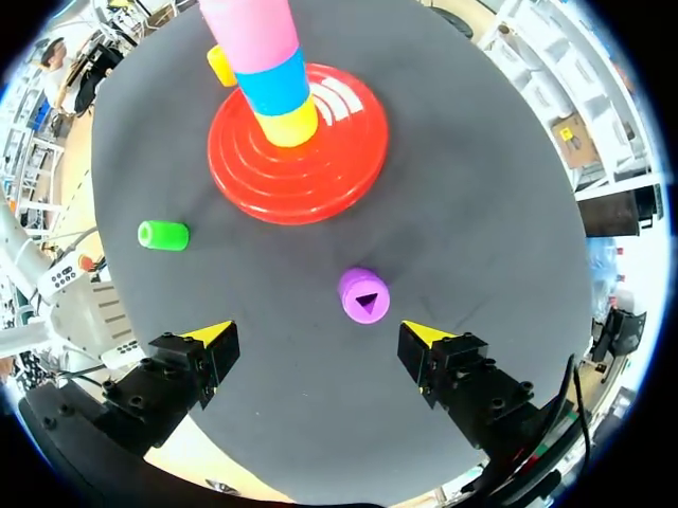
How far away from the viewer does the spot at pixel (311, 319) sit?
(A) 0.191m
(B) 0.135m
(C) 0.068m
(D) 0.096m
(A) 0.191m
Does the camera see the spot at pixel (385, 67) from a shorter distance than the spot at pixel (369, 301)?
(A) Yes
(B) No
(B) No
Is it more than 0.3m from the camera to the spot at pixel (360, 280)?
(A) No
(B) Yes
(A) No
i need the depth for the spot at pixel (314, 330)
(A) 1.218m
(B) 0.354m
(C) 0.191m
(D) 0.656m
(C) 0.191m
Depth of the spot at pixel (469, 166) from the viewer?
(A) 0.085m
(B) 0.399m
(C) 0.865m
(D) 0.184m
(D) 0.184m
